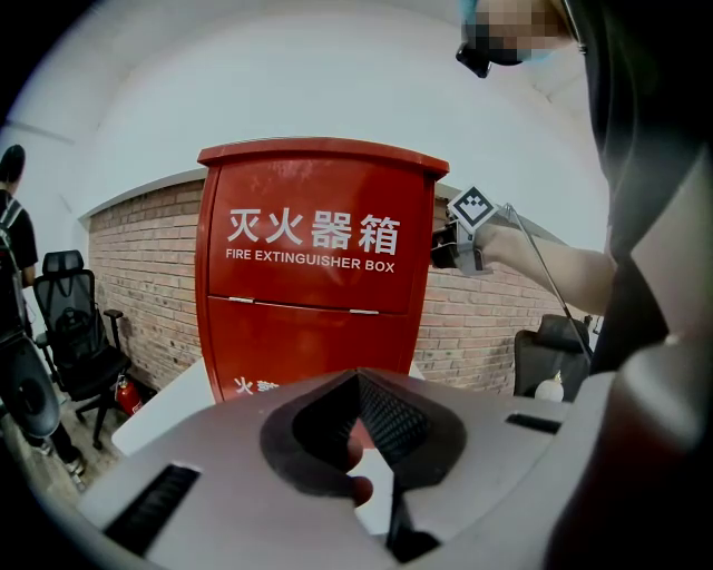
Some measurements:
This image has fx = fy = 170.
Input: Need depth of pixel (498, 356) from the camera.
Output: 78.9 cm
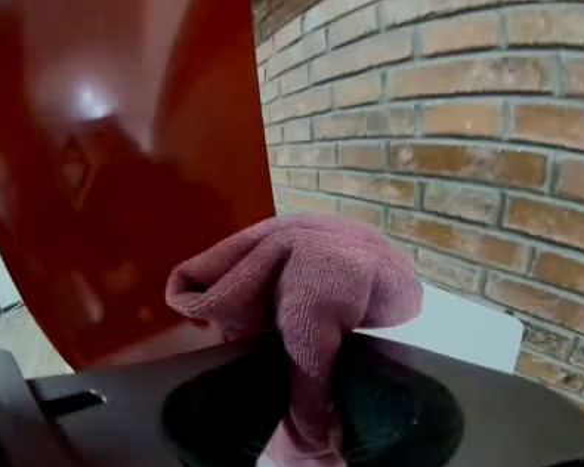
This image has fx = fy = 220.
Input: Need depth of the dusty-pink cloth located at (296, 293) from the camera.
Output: 8.5 cm
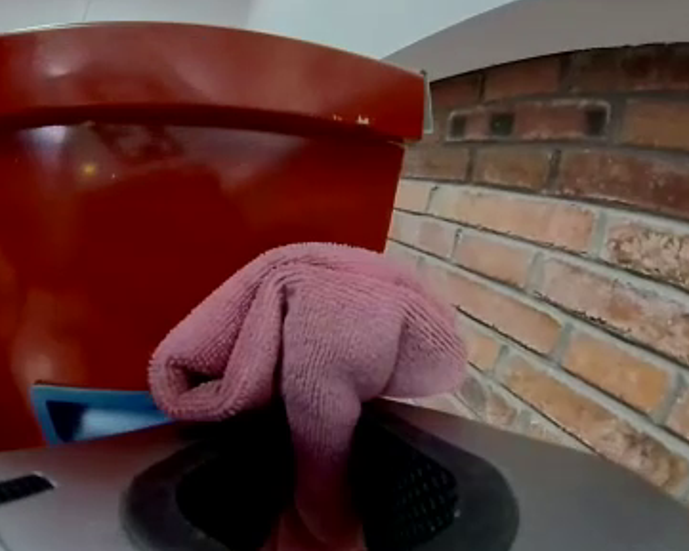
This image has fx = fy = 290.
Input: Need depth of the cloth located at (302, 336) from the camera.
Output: 8.0 cm
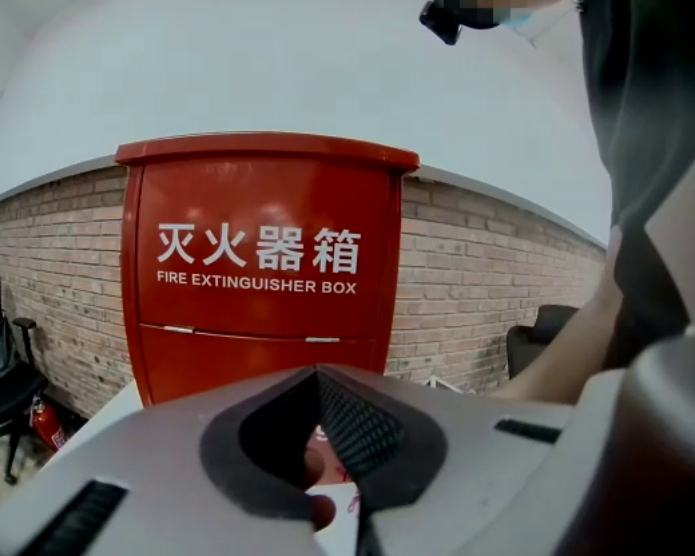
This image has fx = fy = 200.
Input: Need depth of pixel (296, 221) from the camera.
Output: 19.0 cm
